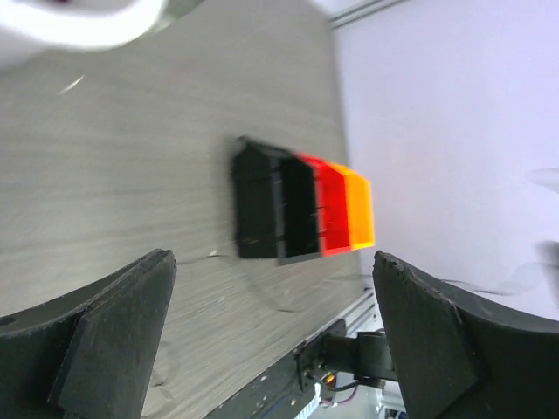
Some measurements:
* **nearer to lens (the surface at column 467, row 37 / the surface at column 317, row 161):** The surface at column 317, row 161
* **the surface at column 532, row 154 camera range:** 0.710 meters
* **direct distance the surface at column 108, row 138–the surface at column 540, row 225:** 0.816 meters
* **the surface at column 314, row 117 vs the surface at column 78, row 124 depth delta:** 0.423 meters
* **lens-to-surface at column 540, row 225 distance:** 0.713 meters
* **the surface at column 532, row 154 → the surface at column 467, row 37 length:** 0.296 meters
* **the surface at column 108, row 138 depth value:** 0.341 meters
